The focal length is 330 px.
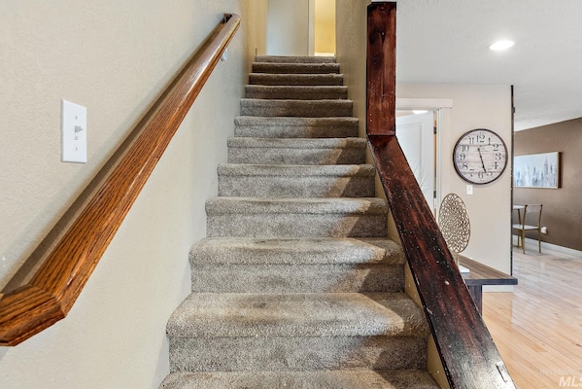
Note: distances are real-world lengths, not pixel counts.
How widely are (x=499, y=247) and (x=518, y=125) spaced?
3.83 metres

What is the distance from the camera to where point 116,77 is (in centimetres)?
84

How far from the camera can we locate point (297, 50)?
5647 mm

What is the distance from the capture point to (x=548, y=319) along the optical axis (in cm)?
289

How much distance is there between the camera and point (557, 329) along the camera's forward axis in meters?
2.69

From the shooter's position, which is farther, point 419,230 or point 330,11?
point 330,11

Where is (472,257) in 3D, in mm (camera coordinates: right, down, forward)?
(2050, 707, 3634)

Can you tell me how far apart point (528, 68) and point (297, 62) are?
7.65 ft

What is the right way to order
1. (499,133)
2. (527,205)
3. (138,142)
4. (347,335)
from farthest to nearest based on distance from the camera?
(527,205), (499,133), (347,335), (138,142)

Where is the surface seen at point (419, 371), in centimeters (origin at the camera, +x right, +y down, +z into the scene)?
(46, 64, 117)

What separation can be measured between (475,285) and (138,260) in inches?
70.8

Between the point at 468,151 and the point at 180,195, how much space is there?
11.2ft

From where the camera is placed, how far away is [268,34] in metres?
5.53

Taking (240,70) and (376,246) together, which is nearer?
(376,246)

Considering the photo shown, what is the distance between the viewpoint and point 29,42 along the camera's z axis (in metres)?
0.58

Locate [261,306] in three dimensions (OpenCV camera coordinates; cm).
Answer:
(-11, 44, 129)

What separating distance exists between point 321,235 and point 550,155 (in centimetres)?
638

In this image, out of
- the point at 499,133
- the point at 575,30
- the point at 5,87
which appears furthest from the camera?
the point at 499,133

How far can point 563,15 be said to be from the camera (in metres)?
2.04

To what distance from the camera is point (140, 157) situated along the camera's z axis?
0.81 meters

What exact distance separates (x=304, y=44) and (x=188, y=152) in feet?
16.1

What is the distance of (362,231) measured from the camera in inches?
67.0
